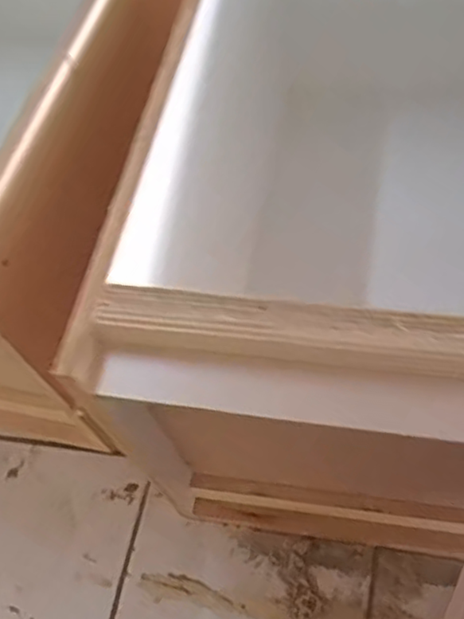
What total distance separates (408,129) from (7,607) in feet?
3.320

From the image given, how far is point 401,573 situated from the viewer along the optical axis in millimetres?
717

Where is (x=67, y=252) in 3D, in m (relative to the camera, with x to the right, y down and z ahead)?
(-0.164, -0.056, 0.668)

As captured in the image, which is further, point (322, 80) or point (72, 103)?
point (322, 80)

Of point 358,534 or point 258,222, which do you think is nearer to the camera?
point 358,534

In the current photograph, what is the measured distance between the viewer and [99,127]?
0.699 metres

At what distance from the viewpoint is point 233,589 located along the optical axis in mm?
734

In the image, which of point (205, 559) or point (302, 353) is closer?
point (302, 353)

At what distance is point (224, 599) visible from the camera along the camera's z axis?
0.730 meters

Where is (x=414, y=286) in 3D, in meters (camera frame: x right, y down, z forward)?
(0.422, -0.053, 1.459)

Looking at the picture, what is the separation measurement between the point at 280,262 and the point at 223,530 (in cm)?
71.5

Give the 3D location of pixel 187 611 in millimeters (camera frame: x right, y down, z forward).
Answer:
(-54, 358, 729)

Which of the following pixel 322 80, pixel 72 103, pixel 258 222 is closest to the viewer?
pixel 72 103

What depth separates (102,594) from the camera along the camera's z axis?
0.756m

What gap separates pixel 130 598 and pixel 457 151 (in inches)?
36.72

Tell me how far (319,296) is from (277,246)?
14.4 centimetres

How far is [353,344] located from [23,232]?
0.339 meters

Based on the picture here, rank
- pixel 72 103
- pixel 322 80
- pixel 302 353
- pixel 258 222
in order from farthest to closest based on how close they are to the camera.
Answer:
pixel 258 222
pixel 322 80
pixel 72 103
pixel 302 353

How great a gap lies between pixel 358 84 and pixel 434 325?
33.96 inches

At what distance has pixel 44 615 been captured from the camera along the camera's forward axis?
754mm

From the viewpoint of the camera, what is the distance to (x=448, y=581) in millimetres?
707

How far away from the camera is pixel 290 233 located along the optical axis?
4.441ft

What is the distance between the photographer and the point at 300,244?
4.467 feet
